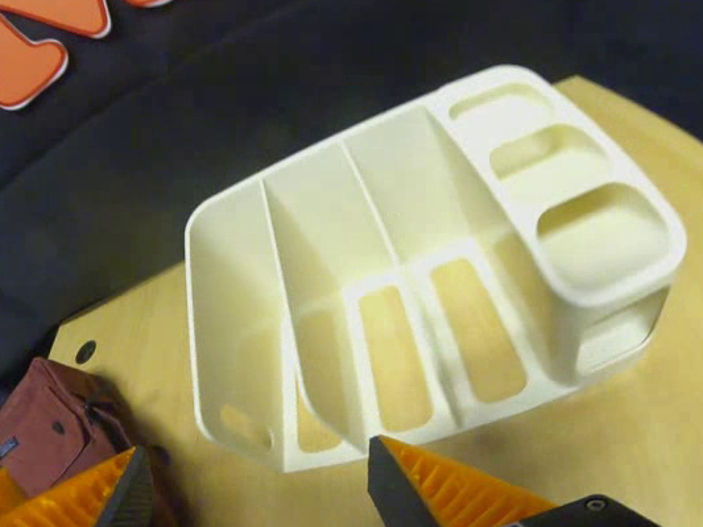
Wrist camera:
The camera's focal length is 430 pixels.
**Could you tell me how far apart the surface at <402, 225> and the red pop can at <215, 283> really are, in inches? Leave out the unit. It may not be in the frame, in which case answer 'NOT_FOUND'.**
NOT_FOUND

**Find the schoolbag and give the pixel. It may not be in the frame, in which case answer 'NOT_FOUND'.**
<45, 430>

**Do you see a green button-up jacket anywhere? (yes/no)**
no

